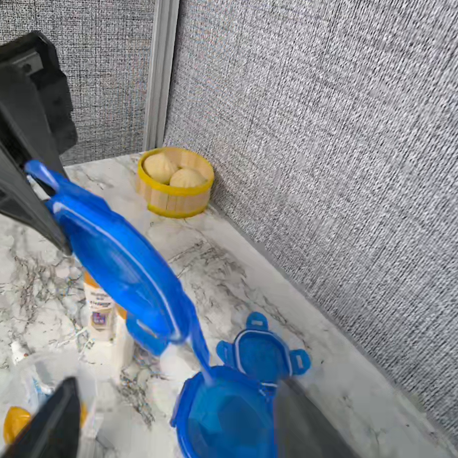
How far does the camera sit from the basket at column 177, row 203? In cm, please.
approx. 67 centimetres
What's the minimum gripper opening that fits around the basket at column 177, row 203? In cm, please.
approx. 15 centimetres
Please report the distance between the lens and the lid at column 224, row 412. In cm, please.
approx. 28 centimetres
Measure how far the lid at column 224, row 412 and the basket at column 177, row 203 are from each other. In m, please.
approx. 0.43 metres
